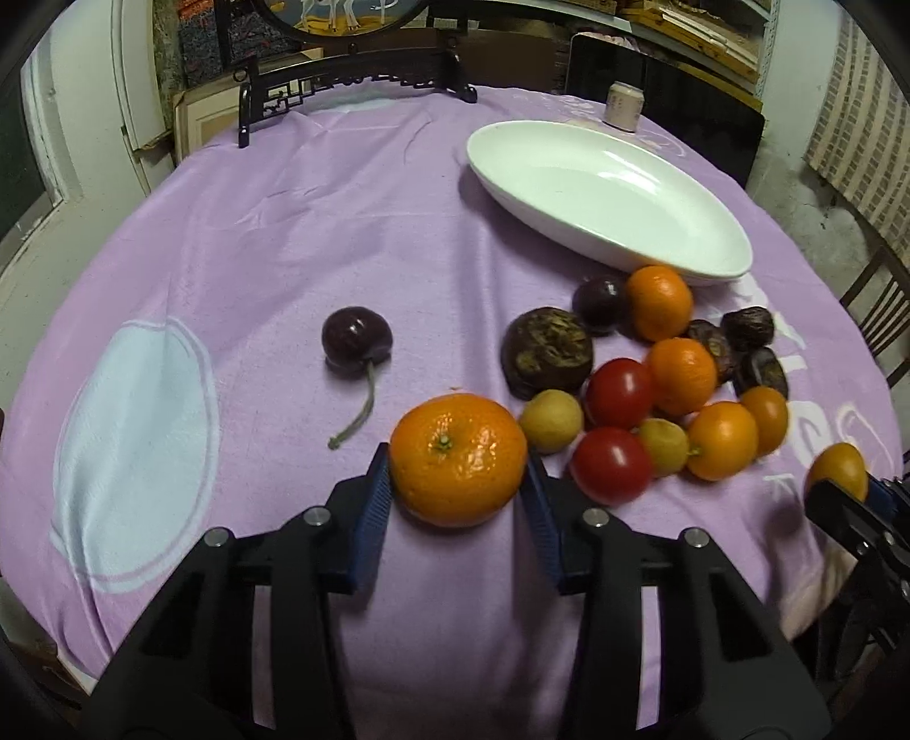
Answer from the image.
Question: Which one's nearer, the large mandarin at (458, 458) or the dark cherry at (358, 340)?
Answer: The large mandarin

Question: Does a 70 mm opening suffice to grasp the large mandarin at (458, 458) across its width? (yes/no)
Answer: Yes

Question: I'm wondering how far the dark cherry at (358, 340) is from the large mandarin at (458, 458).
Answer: Approximately 6.5 cm

